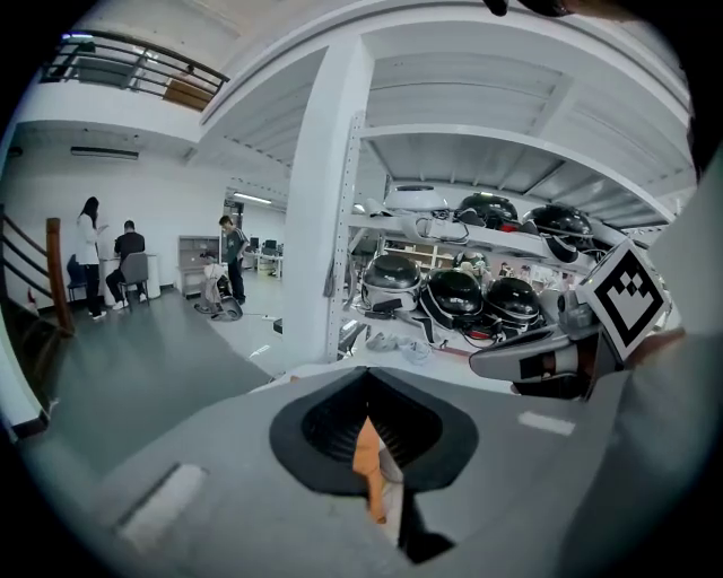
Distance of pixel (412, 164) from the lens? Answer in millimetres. 855 millimetres
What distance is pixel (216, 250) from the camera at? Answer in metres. 2.932 metres
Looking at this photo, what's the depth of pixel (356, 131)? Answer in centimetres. 62.6 centimetres
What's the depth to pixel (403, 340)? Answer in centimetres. 121.2 centimetres
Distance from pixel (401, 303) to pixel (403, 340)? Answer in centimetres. 66.5 centimetres
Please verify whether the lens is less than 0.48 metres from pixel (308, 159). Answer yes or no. no
